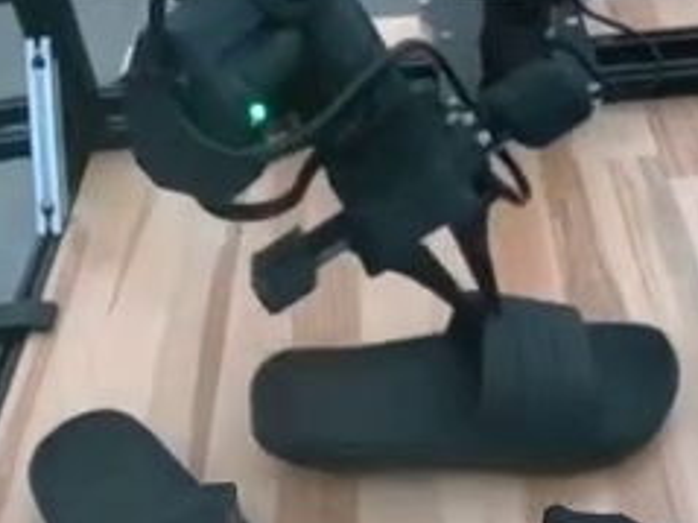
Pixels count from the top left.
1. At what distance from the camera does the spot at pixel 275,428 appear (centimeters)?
Close to 53.2 centimeters.
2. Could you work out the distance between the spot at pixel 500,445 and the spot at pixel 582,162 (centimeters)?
My estimate is 29.9 centimeters.
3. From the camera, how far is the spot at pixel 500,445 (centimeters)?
Around 50.4 centimeters.
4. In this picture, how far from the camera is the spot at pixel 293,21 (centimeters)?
41.8 centimeters.
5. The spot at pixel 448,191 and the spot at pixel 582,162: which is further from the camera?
Farther: the spot at pixel 582,162
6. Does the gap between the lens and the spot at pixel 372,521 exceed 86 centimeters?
No.
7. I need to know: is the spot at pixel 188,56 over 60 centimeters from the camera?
No.
